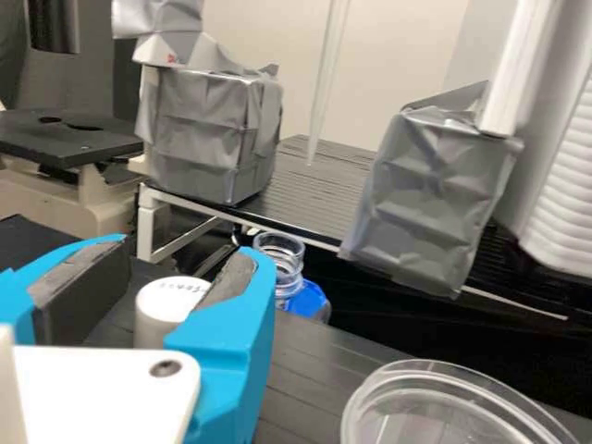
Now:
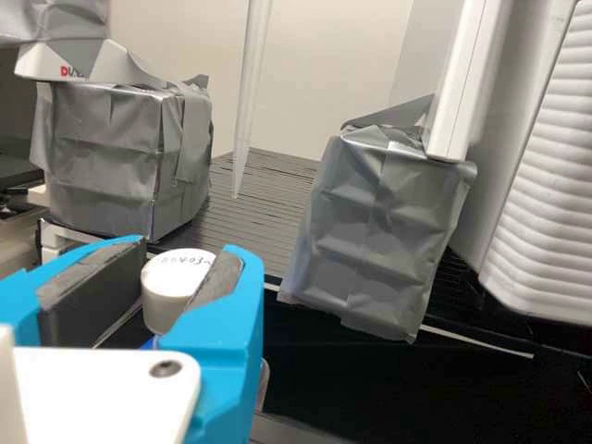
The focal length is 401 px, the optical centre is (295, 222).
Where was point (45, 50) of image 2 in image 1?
[159, 40]
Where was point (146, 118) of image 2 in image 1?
[235, 99]
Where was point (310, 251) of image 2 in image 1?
[370, 213]
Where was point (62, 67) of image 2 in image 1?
[169, 55]
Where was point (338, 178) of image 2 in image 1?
[398, 150]
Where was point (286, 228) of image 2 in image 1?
[341, 203]
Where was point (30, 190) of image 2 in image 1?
[130, 159]
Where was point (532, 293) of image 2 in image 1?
[566, 251]
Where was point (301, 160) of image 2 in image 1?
[349, 148]
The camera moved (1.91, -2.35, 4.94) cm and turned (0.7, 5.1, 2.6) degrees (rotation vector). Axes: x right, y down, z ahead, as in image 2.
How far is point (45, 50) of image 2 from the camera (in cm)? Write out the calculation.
Same point in image 1: (159, 40)
Lens distortion: small
Corrected for the turn = (159, 40) rotated by (-0.7, -5.1, -2.6) degrees = (110, 47)
Disparity in x = 110 - 45 = 65 px
Pixels from centre = 110 - 295 = -185 px
Depth = (focal length × move right - pixels from centre × move ahead) / disparity = (401 × 1.91 - (-185) × 4.94) / 65 = (765.91 - (-913.9)) / 65 = 1679.81 / 65 = 25.8 cm
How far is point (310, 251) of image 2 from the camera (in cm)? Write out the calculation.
Same point in image 1: (370, 213)
Lens distortion: small
Corrected for the turn = (370, 213) rotated by (-0.7, -5.1, -2.6) degrees = (333, 215)
Disparity in y = 215 - 251 = -36 px
Pixels from centre = 215 - 222 = -7 px
Depth = (focal length × move down - pixels from centre × move ahead) / disparity = (401 × (-2.35) - (-7) × 4.94) / (-36) = (-942.35 - (-34.58)) / (-36) = -907.77 / (-36) = 25.2 cm
